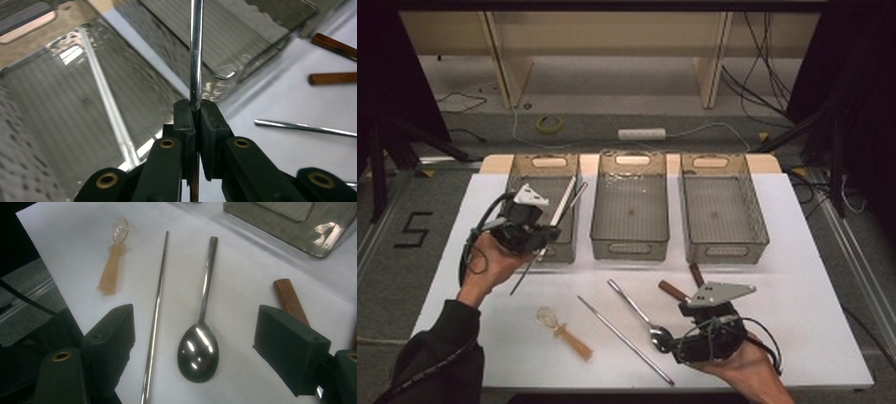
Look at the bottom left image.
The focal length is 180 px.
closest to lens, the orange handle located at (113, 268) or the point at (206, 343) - The point at (206, 343).
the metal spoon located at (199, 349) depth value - 16.0 centimeters.
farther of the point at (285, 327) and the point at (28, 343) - The point at (28, 343).
